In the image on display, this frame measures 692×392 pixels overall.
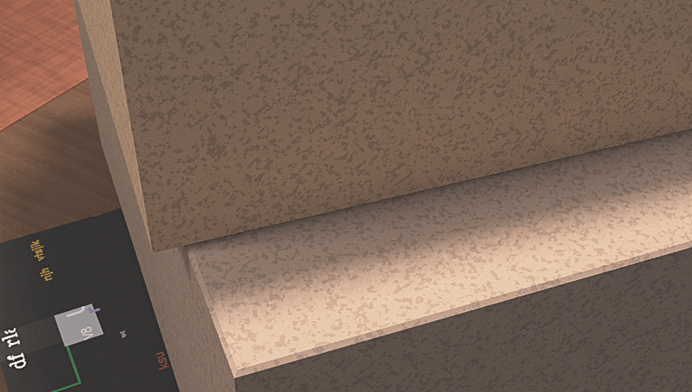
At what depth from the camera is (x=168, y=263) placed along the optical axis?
8.76 inches

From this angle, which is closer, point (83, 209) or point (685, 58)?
point (685, 58)

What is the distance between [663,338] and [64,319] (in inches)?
6.93

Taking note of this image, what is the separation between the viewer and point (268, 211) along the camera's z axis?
0.183 metres

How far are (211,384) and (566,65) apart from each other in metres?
0.089

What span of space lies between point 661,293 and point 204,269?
83 mm

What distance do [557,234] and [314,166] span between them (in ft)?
0.149

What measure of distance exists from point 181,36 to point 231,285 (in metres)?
0.044

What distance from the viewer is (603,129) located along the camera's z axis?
0.199m

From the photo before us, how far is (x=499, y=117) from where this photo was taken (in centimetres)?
18.8

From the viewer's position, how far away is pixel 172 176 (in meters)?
0.171

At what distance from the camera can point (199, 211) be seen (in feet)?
0.584

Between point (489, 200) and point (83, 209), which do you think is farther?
point (83, 209)

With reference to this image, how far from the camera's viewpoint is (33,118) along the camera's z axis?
0.395m

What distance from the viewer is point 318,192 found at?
0.605ft

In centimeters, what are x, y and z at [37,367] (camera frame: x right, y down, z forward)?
(-8.6, 4.8, 28.7)

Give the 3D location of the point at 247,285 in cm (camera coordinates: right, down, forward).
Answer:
(-1.7, 1.5, 17.5)

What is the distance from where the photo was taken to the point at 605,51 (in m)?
0.186

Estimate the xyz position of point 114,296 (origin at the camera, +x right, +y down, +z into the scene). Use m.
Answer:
(-0.069, 0.030, 0.308)
